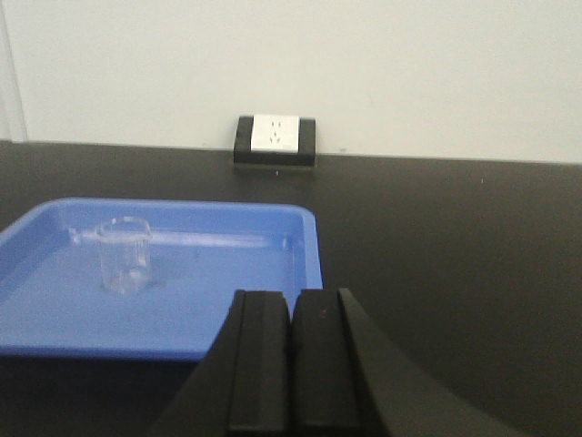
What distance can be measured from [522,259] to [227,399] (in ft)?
1.746

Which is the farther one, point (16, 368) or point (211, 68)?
point (211, 68)

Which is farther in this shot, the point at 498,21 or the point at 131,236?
the point at 498,21

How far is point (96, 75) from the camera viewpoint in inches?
33.62

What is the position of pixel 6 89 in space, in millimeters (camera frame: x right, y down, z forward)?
(-540, -216, 862)

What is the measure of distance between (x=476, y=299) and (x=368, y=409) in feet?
1.369

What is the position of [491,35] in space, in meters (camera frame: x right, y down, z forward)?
(0.349, -0.294, 0.800)

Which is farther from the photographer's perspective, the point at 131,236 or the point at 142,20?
the point at 142,20

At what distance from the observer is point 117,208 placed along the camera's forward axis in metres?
0.553

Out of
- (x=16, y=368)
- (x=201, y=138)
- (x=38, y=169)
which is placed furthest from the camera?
(x=201, y=138)

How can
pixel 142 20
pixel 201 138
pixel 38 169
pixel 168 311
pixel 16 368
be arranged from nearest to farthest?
1. pixel 16 368
2. pixel 168 311
3. pixel 38 169
4. pixel 142 20
5. pixel 201 138

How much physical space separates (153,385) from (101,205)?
0.289 metres

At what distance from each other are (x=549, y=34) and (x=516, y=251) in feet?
1.537

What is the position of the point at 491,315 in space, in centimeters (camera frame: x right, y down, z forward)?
(18.7, 10.5, 42.7)

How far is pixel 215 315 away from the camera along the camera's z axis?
409mm

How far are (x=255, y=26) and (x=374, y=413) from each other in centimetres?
82.1

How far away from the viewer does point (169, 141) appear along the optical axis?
89.9 centimetres

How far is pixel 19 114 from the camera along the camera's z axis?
0.881 meters

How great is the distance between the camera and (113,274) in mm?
422

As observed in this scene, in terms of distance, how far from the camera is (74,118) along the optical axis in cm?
88.9

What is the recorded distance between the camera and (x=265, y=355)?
89 millimetres

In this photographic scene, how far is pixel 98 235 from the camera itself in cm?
42.0

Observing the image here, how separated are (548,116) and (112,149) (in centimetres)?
82.2
